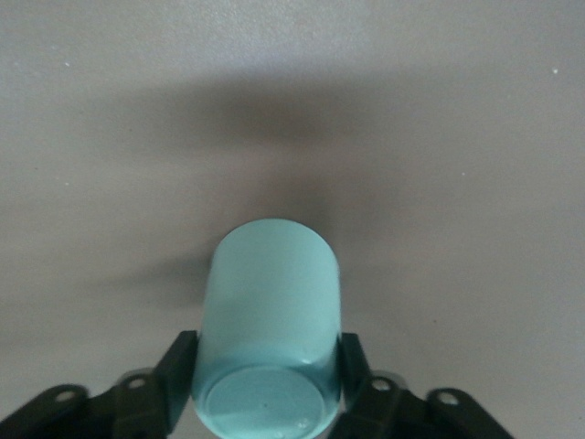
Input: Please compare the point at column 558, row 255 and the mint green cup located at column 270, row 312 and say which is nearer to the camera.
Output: the mint green cup located at column 270, row 312
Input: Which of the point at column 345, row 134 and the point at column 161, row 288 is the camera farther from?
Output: the point at column 161, row 288
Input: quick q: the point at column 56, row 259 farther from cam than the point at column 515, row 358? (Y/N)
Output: N
